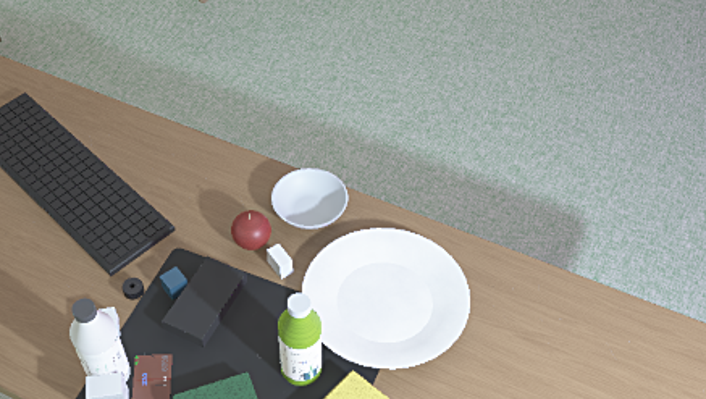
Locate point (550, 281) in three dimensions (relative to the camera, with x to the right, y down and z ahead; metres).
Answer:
(0.299, 0.126, 1.373)

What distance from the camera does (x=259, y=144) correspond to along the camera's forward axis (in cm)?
240.3

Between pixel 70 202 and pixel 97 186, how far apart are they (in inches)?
2.09

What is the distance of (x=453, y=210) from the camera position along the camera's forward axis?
2.277m

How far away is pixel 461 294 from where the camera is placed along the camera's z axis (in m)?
1.329

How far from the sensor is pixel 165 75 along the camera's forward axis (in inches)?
101.03

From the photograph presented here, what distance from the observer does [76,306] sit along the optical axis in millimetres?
1111

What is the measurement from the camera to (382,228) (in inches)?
55.05

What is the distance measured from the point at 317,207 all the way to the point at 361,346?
27.1 cm

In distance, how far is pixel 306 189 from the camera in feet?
4.806

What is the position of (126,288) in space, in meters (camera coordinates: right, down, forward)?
(-0.344, 0.135, 1.319)

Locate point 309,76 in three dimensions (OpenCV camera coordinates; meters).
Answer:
(-0.127, -0.353, 2.575)

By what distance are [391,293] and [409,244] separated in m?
0.089

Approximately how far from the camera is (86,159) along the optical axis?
58.48 inches

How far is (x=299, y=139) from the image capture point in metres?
2.418
